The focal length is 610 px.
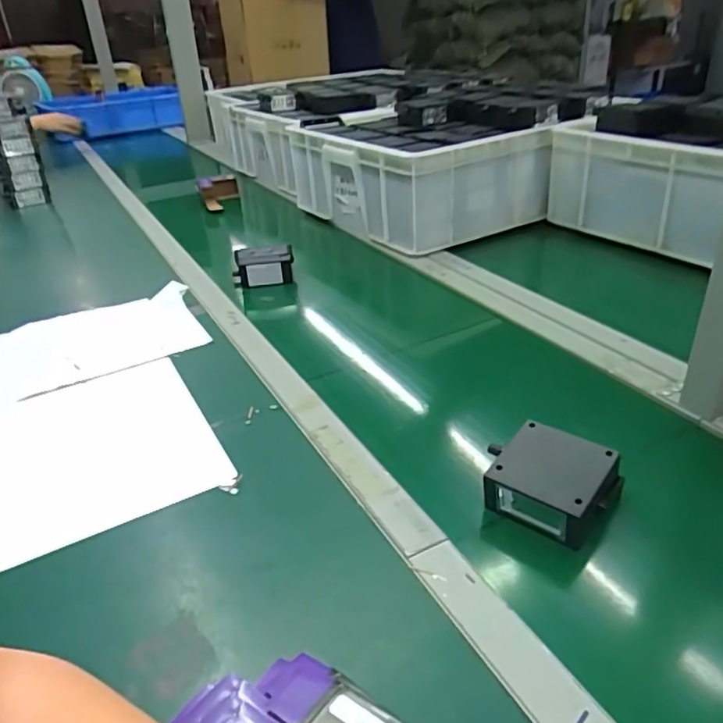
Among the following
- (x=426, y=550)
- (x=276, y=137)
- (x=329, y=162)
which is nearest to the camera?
(x=426, y=550)

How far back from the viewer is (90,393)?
0.756 m

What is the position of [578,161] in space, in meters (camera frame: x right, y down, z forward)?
(0.374, -0.345, 1.050)

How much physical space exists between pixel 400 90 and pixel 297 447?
3.748 feet

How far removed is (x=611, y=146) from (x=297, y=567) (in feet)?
2.748

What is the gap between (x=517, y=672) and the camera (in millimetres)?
393

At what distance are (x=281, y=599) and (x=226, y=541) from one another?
7.8cm

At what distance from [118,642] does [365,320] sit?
2.812 ft

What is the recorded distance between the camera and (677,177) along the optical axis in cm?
91.3

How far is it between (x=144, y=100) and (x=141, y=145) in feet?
0.572

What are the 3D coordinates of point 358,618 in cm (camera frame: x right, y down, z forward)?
(-0.2, 18.4, 43.6)

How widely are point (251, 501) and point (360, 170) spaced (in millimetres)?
720

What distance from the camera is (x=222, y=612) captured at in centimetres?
45.3

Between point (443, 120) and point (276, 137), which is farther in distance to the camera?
point (276, 137)

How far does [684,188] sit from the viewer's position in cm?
91.8

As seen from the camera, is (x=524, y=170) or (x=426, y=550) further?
(x=524, y=170)

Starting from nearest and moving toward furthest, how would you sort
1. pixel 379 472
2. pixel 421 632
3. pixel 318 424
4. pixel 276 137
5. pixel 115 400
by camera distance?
1. pixel 421 632
2. pixel 379 472
3. pixel 318 424
4. pixel 115 400
5. pixel 276 137

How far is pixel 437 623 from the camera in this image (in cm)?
43.2

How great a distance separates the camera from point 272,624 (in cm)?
43.7

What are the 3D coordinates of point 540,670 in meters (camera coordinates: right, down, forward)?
(0.116, 0.199, 0.394)

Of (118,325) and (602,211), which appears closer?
(118,325)

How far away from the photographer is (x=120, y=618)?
0.455 m

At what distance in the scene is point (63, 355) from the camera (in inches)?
31.37
